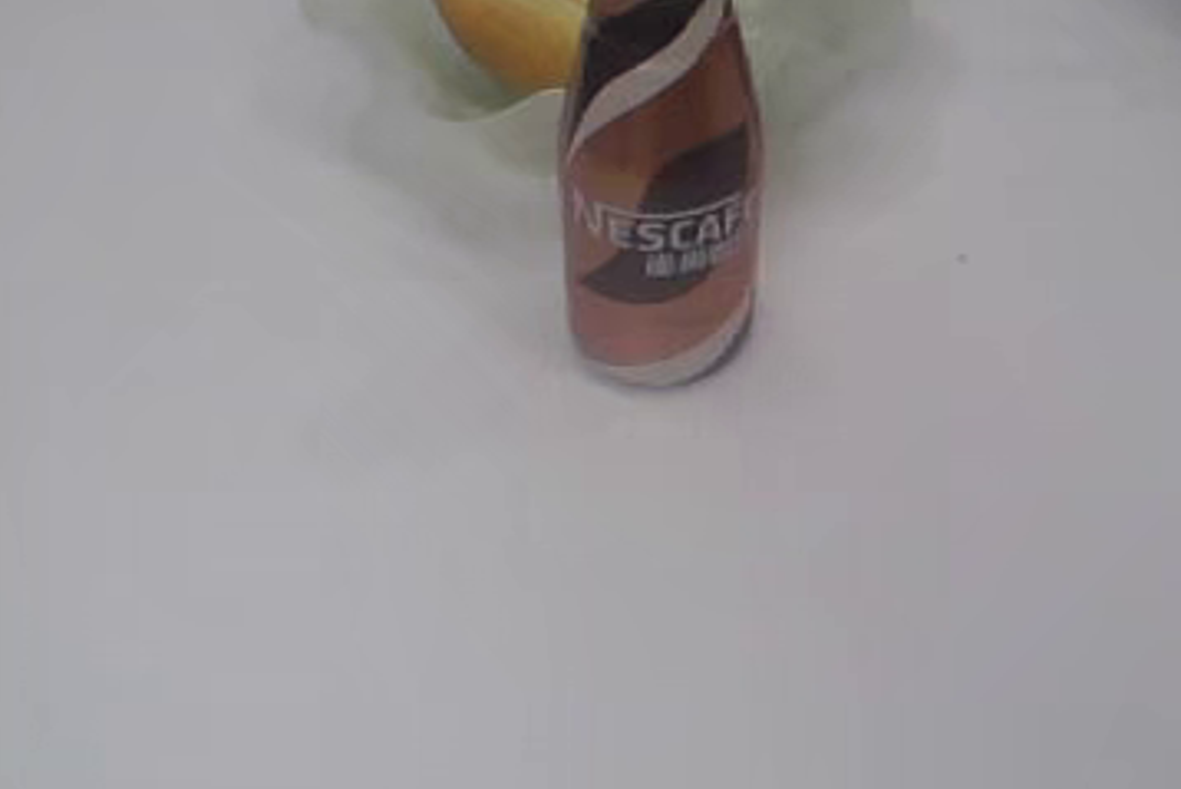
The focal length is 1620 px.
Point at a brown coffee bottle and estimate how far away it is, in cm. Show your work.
Location: (664, 123)
Endpoints: (565, 122), (760, 122)
Size in the image = 760 − 565 = 195 px
Real size ≈ 5.2 cm
Depth = focal length × real size / size in the image = 1620 × 5.2 / 195 = 43.2 cm
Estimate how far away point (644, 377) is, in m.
0.488
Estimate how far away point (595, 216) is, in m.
0.450
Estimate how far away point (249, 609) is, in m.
0.450
